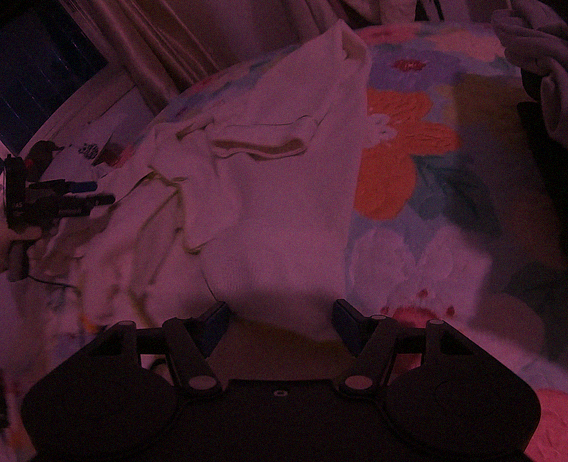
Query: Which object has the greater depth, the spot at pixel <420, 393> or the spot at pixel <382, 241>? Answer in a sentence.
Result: The spot at pixel <382, 241> is more distant.
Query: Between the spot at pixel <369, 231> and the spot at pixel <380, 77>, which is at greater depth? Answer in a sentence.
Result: The spot at pixel <380, 77> is further away.
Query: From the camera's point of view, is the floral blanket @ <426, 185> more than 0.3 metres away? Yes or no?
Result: no
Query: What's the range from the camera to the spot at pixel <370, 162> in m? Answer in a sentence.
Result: It's about 0.192 metres away.
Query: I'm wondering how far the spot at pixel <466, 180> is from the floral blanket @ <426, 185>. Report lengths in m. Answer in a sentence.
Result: I'd say 0.031 metres.
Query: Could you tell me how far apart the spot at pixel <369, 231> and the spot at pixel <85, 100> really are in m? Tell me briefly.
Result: Around 1.333 metres.
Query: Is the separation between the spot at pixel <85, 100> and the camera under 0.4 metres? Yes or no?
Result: no
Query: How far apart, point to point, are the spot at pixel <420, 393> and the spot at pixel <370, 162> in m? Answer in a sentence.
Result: My estimate is 0.179 metres.
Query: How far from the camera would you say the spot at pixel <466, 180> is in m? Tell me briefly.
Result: Depth: 0.145 metres.
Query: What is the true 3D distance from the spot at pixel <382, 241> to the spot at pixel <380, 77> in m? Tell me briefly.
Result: approx 0.242 metres
